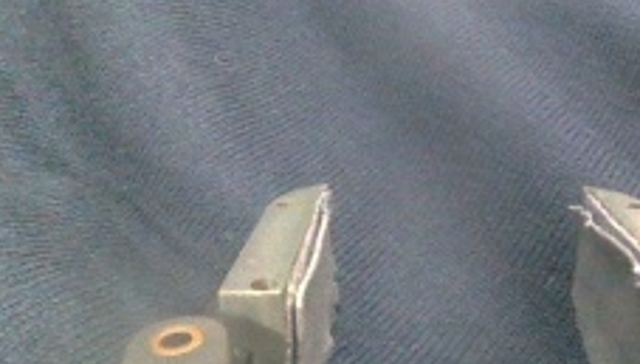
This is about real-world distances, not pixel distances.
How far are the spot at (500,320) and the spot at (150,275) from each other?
About 68 millimetres.

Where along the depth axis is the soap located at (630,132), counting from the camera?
Not visible.

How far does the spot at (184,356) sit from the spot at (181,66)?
About 108 millimetres.

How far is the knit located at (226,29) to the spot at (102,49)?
About 31 millimetres.

